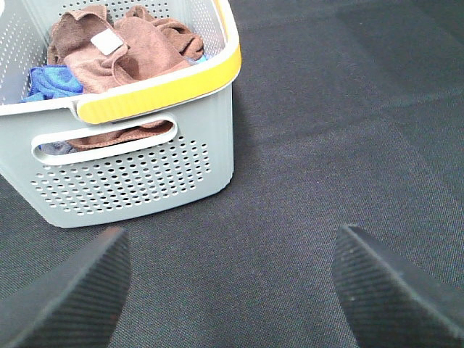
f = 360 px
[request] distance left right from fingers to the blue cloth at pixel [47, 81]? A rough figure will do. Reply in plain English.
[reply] The lateral offset of the blue cloth at pixel [47, 81] from the gripper fingertips is 234 mm left.
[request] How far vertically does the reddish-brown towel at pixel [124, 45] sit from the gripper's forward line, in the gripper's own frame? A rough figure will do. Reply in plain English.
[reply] In the wrist view, the vertical jog that puts the tool tip in line with the reddish-brown towel at pixel [124, 45] is 42 mm up.
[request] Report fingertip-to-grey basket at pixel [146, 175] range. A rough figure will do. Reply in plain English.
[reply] Straight-line range from the fingertips to the grey basket at pixel [146, 175]: 258 mm.
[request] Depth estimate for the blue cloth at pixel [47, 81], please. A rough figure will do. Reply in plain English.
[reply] The blue cloth at pixel [47, 81] is at a depth of 472 mm.
